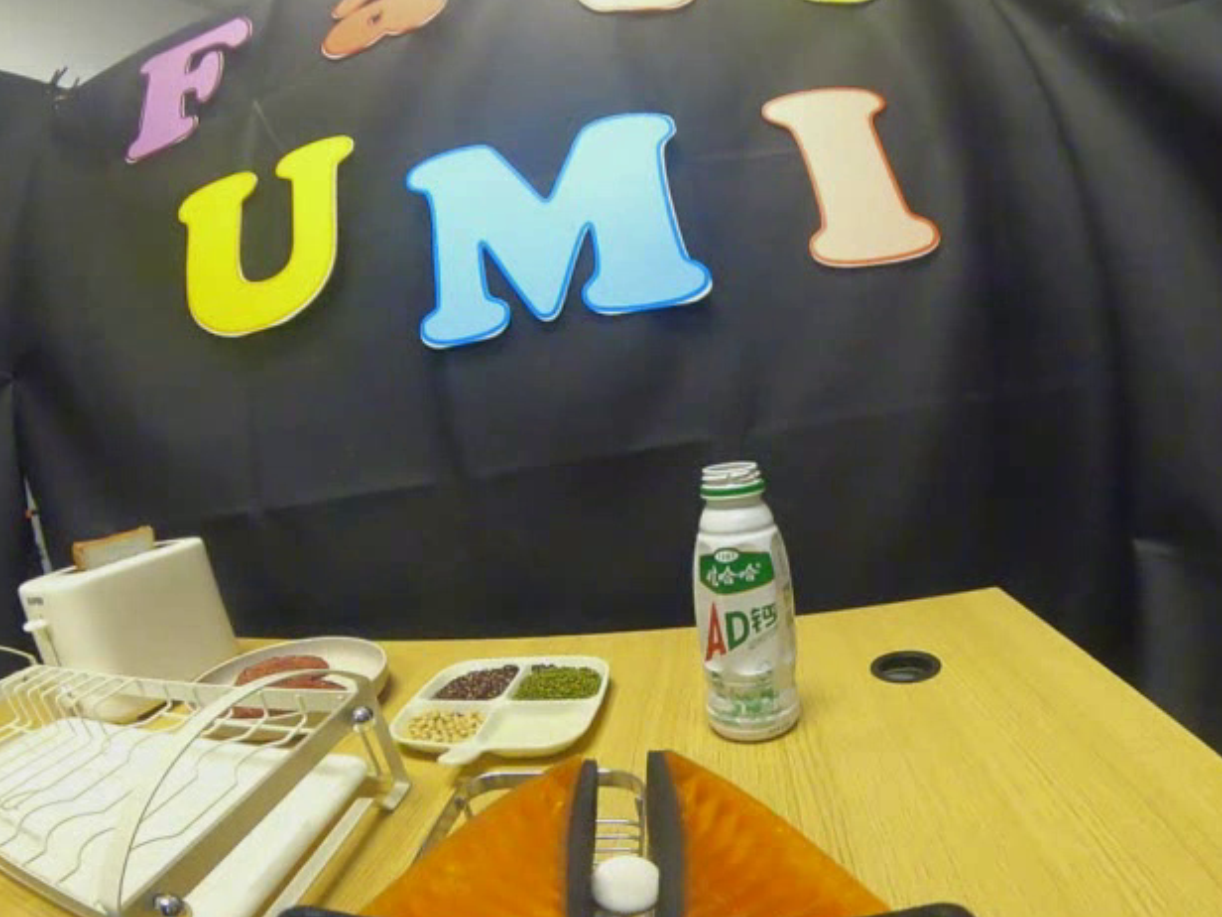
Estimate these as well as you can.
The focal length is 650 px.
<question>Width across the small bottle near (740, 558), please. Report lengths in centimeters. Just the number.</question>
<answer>5.7</answer>
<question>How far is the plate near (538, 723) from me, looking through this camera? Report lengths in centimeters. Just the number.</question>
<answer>43.3</answer>
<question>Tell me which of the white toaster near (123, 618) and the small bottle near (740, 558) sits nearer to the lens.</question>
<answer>small bottle</answer>
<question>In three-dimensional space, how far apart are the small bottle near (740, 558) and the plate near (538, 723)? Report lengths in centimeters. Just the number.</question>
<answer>20.0</answer>
